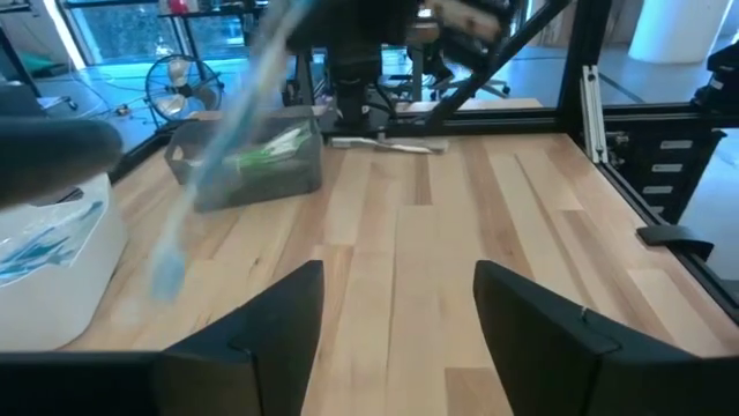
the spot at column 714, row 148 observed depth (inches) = 24
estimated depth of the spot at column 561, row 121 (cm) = 61
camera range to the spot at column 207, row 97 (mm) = 3132
